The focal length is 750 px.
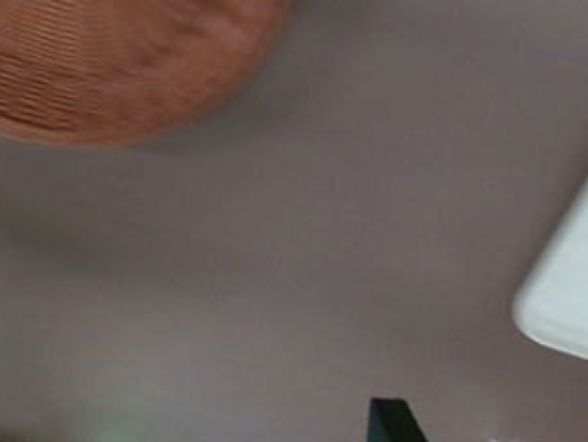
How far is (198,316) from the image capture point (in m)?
0.629

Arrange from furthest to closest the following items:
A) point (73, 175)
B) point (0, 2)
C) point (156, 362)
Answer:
point (156, 362) → point (73, 175) → point (0, 2)

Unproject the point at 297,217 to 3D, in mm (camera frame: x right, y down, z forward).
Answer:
(2, -4, 578)

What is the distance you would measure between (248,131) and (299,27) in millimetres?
86

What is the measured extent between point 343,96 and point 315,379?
0.260 m

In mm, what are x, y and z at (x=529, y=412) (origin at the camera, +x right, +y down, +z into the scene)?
(196, 160, 664)

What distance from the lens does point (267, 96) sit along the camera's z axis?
52.9 cm

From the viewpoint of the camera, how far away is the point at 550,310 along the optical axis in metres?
0.608

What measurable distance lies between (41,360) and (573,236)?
0.458m

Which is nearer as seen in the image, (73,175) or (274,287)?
(73,175)

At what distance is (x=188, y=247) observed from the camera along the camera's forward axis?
1.955 feet

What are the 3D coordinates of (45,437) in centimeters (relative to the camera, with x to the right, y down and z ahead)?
(-24.1, 20.9, 70.9)

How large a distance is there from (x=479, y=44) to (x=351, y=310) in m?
0.235

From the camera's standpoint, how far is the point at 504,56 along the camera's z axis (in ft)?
1.675

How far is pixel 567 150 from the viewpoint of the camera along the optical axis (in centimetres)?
54.3

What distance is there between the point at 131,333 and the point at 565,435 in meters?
0.382

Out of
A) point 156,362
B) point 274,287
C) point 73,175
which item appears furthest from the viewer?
point 156,362

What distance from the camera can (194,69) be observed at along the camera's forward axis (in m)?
0.486

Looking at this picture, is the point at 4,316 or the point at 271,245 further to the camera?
the point at 4,316

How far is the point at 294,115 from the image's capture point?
53.7 centimetres

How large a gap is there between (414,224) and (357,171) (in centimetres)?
6.3

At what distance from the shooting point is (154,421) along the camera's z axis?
69.2 centimetres

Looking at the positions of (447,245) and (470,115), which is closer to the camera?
(470,115)
